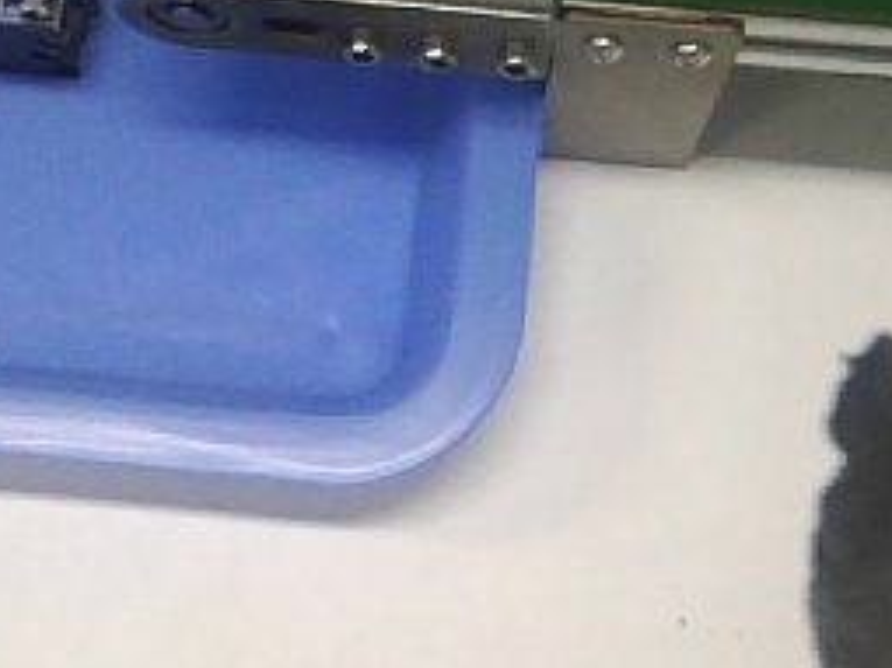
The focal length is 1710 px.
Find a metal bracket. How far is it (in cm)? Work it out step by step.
Location: (638, 71)
Edges: (550, 75), (717, 92)
Apparent size = sqrt((717 - 550)^2 + (92 - 75)^2) = 168 px
Actual size: about 3.2 cm
Distance = focal length * actual size / apparent size = 1710 * 3.2 / 168 = 32.6 cm
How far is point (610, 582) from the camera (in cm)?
33.7
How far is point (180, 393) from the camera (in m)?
0.339
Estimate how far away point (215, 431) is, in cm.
32.3
